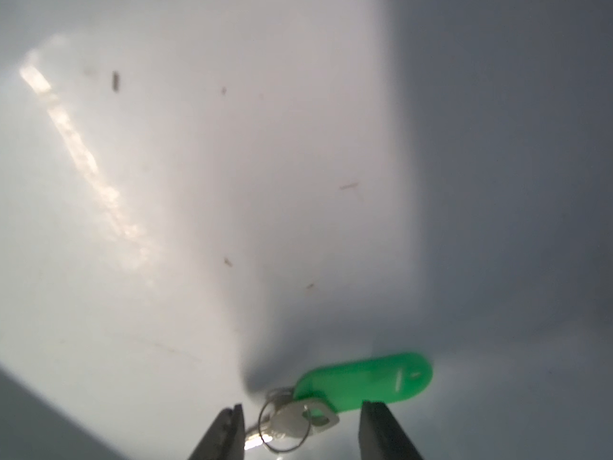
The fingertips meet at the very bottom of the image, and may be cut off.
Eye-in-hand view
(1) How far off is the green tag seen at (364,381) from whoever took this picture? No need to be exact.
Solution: 4 inches
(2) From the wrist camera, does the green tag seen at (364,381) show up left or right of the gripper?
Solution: Right
